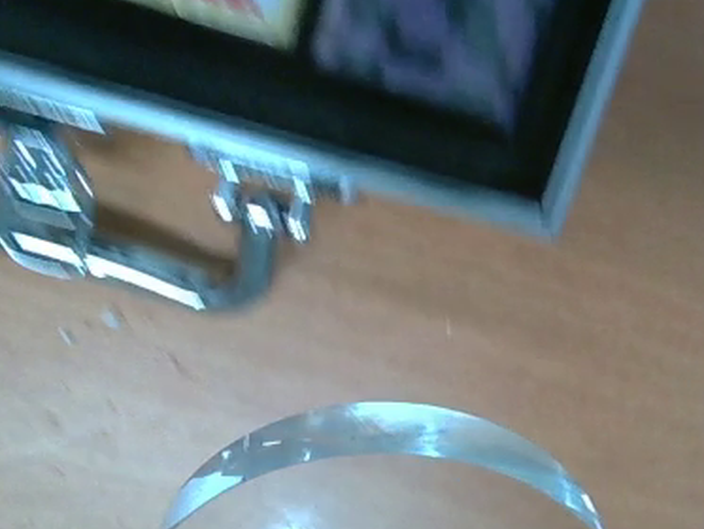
Estimate the real-world distance between pixel 148,386 and pixel 686,497. I need it in cm. Leave out the unit. 13.8
Please tell me the depth of pixel 148,386 as seen from the camera. I need it in cm. Leave out the unit. 18.4
What's the spatial distance between pixel 614,308 and pixel 146,242 in cm? Leave out the unit. 11.1
